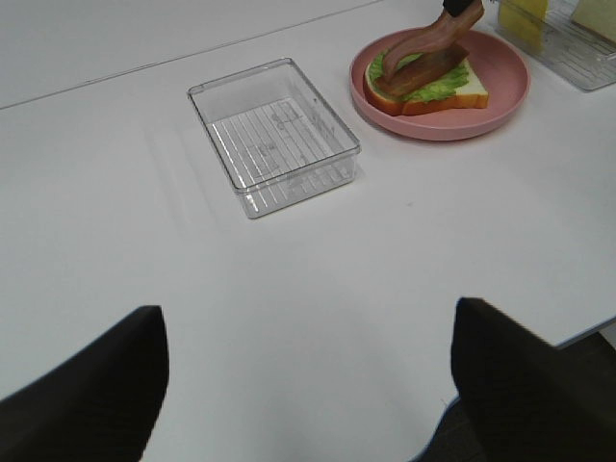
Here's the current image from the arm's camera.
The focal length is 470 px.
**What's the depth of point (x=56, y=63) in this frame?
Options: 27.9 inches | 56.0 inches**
27.9 inches

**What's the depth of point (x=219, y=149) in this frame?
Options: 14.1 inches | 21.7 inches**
21.7 inches

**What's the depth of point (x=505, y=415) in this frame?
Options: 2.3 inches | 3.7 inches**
3.7 inches

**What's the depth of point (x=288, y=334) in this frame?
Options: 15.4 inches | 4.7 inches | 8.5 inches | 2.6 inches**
15.4 inches

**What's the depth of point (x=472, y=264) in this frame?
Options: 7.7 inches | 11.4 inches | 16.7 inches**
16.7 inches

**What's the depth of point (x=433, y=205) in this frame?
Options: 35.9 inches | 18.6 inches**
18.6 inches

